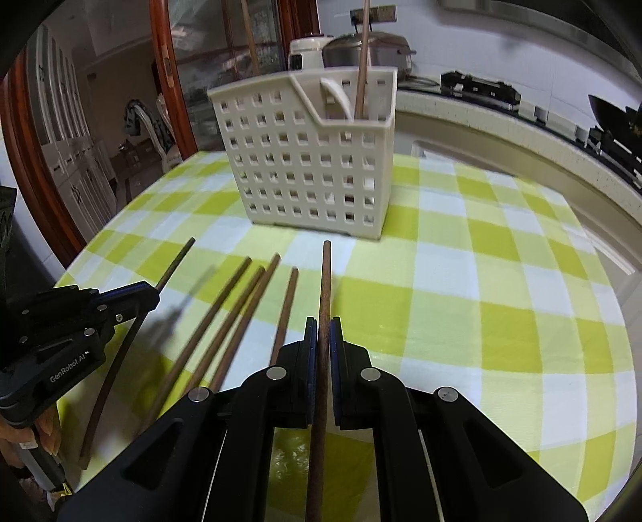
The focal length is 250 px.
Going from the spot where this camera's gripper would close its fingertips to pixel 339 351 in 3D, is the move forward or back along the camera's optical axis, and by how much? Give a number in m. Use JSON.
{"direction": "back", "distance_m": 0.036}

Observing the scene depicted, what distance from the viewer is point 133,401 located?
0.126 metres

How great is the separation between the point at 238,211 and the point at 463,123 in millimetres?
414

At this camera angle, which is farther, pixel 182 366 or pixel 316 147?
pixel 316 147

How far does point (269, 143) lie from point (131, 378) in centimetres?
22.5

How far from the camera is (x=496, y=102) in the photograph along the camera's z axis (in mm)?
402

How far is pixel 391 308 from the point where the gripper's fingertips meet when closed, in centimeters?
6.5

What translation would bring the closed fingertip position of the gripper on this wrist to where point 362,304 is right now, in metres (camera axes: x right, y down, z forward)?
(0.028, -0.008, 0.048)

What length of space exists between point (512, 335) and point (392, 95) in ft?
0.702

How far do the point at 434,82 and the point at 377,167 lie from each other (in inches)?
36.85

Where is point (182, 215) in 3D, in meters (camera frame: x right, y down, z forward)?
(-0.198, -0.071, 0.304)

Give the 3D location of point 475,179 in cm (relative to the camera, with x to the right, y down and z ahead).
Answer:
(22.9, -12.9, 30.5)

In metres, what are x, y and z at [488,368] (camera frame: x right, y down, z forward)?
(0.110, 0.068, 0.127)

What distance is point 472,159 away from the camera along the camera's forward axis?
39.8 centimetres

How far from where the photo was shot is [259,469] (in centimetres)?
4.2

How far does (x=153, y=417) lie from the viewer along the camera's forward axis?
11.8cm

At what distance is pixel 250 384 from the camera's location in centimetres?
7.1

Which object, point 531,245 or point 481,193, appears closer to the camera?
point 531,245

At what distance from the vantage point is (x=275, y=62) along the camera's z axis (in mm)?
1039

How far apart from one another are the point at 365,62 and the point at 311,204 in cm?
14.7

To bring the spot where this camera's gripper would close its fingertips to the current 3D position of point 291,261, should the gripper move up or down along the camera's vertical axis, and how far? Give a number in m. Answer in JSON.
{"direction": "up", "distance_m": 0.040}

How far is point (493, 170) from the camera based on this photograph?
0.374 metres

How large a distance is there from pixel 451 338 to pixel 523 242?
0.528 ft

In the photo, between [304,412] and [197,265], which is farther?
[197,265]

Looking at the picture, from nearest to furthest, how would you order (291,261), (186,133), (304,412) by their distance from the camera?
1. (304,412)
2. (291,261)
3. (186,133)

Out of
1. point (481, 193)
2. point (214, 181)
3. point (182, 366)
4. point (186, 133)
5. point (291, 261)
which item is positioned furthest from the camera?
point (186, 133)

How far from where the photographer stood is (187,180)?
0.400m
